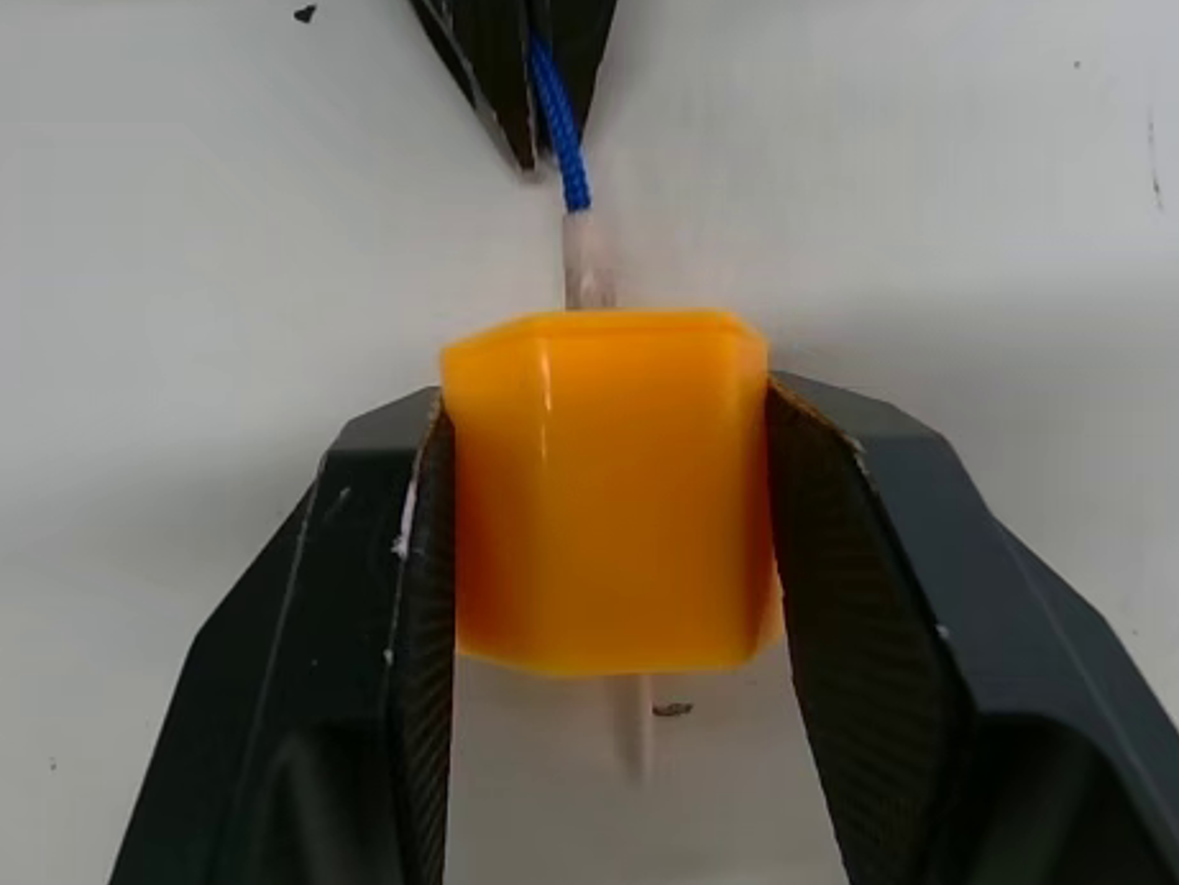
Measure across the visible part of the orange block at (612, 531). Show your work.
True size ≈ 3.1 cm
Edge pixels: (601, 313), (620, 671)
Size in the image = √((620 - 601)² + (671 - 313)²) = 359 px
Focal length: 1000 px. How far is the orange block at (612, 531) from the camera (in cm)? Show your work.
Depth = focal length × true size / size in the image = 1000 × 3.1 / 359 = 8.6 cm
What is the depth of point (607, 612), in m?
0.085
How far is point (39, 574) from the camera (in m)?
0.106
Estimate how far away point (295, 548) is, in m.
0.069
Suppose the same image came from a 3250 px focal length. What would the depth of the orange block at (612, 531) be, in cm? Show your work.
Depth = focal length × true size / size in the image = 3250 × 3.1 / 359 = 28.1 cm
